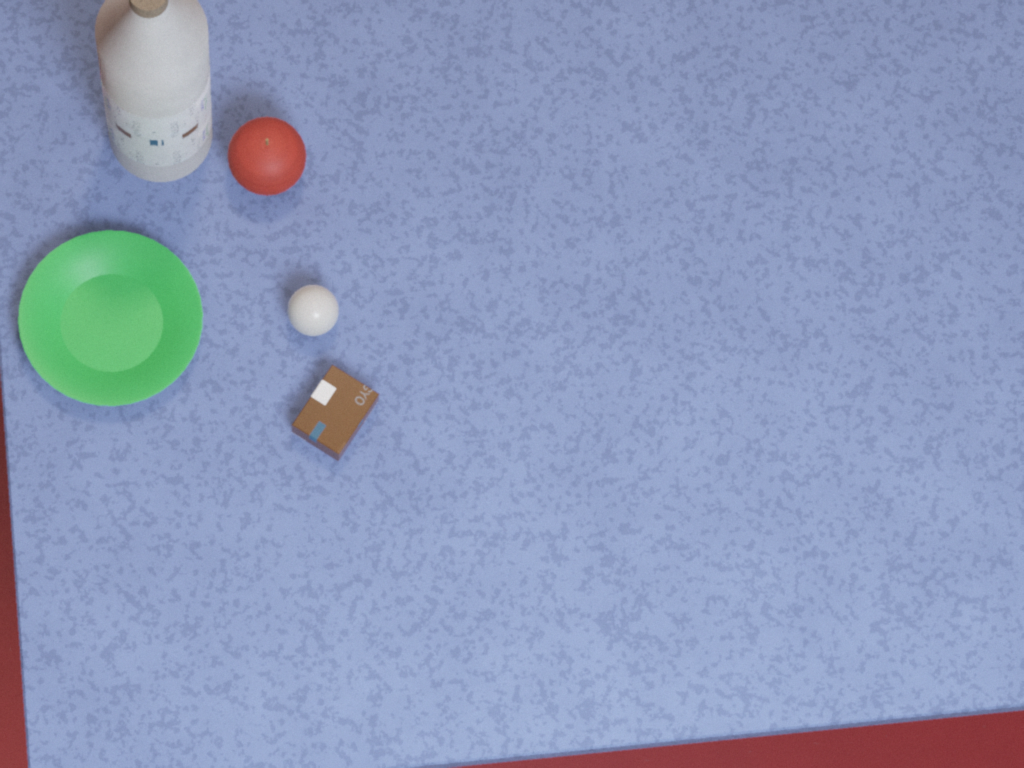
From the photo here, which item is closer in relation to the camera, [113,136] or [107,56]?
[107,56]

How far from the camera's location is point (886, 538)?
251.6cm

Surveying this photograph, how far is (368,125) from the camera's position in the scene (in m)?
2.58

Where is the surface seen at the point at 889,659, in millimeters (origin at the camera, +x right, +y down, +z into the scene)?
(314, 229, 2489)

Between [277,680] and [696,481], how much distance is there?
0.39 m

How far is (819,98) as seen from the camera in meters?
2.62

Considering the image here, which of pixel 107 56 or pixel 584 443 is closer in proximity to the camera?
pixel 107 56

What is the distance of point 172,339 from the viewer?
98.44 inches

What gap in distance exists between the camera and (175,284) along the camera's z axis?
2509 mm

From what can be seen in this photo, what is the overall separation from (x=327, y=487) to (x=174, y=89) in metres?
0.36

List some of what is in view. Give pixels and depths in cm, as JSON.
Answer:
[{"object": "plate", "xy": [110, 318], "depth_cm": 250.7}]

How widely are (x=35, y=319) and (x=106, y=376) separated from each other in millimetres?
76

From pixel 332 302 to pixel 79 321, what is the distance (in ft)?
0.70

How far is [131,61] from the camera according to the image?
2.31 m

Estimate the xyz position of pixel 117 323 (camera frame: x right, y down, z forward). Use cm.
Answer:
(-33.1, -5.1, 250.6)

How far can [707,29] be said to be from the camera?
262.4 centimetres

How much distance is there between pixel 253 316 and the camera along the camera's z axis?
2.52m
